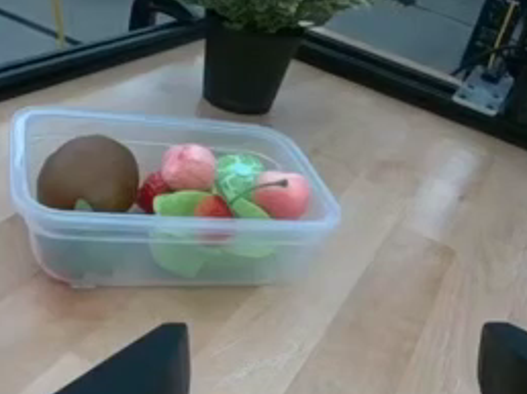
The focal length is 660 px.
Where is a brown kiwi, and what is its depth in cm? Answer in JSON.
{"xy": [92, 168], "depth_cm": 35.8}
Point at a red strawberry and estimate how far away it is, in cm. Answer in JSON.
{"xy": [156, 186], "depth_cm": 37.8}
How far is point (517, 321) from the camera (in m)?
0.420
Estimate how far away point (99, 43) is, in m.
0.619
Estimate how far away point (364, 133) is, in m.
0.627
